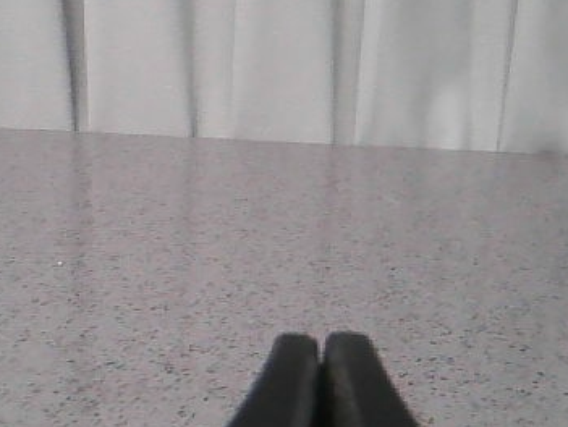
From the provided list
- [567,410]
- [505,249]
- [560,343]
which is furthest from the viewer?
[505,249]

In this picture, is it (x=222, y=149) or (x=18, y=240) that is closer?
(x=18, y=240)

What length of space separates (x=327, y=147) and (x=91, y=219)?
280 millimetres

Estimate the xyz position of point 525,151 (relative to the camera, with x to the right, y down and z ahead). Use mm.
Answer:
(235, -61, 782)

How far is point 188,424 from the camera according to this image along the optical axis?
1.114ft

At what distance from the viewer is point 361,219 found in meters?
0.581

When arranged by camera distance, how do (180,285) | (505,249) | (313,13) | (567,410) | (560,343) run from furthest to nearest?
(313,13)
(505,249)
(180,285)
(560,343)
(567,410)

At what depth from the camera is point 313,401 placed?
0.316ft

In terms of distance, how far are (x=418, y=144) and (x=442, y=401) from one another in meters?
0.450

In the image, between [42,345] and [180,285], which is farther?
[180,285]

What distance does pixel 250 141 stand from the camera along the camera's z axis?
769mm

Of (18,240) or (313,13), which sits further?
(313,13)

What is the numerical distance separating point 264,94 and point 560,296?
379 millimetres

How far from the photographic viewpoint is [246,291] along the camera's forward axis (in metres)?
0.460

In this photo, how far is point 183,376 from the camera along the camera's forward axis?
14.72 inches

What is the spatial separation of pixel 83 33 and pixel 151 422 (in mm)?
494

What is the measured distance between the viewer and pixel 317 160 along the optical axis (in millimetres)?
719

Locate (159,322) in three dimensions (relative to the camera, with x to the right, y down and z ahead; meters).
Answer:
(-0.065, 0.057, 0.421)

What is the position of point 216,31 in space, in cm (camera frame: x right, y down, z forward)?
(-6.4, -17.3, 75.0)

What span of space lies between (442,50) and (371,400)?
0.705 m

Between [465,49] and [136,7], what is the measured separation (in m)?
0.315

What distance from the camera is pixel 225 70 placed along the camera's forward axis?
762mm

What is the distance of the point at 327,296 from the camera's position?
46.0 cm
